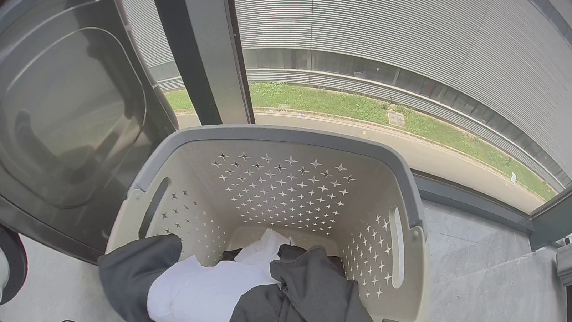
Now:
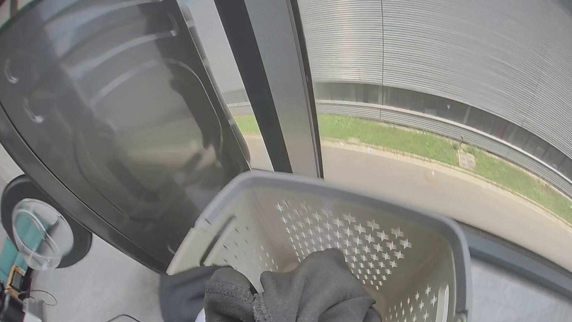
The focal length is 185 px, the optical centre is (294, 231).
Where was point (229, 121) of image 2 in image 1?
[153, 86]
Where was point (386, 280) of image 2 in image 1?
[334, 222]
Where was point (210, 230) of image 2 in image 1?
[144, 198]
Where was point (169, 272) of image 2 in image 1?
[106, 251]
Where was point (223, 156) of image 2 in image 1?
[148, 126]
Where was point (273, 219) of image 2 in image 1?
[211, 178]
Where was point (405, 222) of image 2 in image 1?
[347, 155]
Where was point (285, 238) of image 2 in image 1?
[227, 199]
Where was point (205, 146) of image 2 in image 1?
[127, 116]
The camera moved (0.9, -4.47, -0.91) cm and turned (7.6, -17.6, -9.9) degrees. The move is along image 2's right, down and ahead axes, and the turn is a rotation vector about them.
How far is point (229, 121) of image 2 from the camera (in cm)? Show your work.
Same point in image 1: (153, 86)
Lens distortion: too large to triangulate
Estimated depth: about 42.9 cm
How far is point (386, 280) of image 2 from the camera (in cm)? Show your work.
Same point in image 1: (334, 222)
Lens distortion: too large to triangulate
Estimated depth: about 37.5 cm
